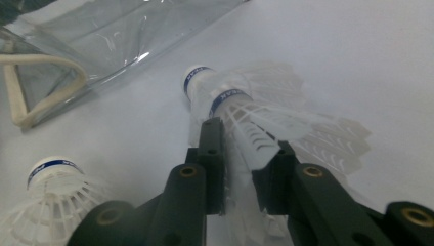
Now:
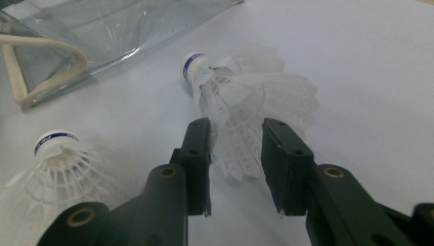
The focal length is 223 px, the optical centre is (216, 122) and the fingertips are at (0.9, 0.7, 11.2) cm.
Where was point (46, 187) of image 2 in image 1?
[40, 224]
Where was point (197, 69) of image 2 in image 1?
[199, 85]
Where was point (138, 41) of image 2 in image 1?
[140, 49]
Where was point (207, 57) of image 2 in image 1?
[211, 72]
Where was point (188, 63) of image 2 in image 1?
[190, 77]
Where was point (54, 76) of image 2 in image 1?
[53, 93]
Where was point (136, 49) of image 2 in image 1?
[138, 58]
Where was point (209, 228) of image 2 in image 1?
out of view
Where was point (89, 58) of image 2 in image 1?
[88, 73]
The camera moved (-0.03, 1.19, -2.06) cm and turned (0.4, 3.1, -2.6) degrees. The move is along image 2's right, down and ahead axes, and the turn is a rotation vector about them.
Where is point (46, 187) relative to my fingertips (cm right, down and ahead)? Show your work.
Same point in image 1: (40, 224)
Lens distortion: small
Without the rotation = (40, 224) rotated by (-0.4, -3.1, 2.6) degrees = (14, 222)
Shift in y = 222 − 187 = 35 px
Pixels from centre = 222 − 122 = 100 px
Depth = (focal length × move down − pixels from centre × move ahead) / shift = (223 × 1.19 − 100 × (-2.06)) / 35 = (265.37 − (-206)) / 35 = 471.37 / 35 = 13.5 cm
Right of the camera = (x − centre x) × depth / focal length = (46 − 216) × 13.5 / 223 = -10.3 cm
Down from the camera = (y − centre y) × depth / focal length = (187 − 122) × 13.5 / 223 = 3.9 cm
From the fingertips = (right, down, depth) − fingertips = (-10.3, 3.9, 13.5) − (0.9, 0.7, 11.2) = (-11.2, 3.2, 2.3) cm
Is that point where the fingertips would close? no
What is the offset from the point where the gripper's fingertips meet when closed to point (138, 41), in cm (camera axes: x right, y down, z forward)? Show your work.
Same point in image 1: (140, 49)
Lens distortion: small
Without the rotation = (140, 49) rotated by (-0.4, -3.1, 2.6) degrees = (130, 46)
Shift in x = 130 − 138 = -8 px, too small to triangulate
Estimated depth ≈ 23.4 cm
Right of the camera = (x − centre x) × depth / focal length = (138 − 216) × 23.4 / 223 = -8.2 cm
Down from the camera = (y − centre y) × depth / focal length = (41 − 122) × 23.4 / 223 = -8.5 cm
From the fingertips = (right, down, depth) − fingertips = (-8.2, -8.5, 23.4) − (0.9, 0.7, 11.2) = (-9.1, -9.2, 12.2) cm
Is that point where the fingertips would close? no
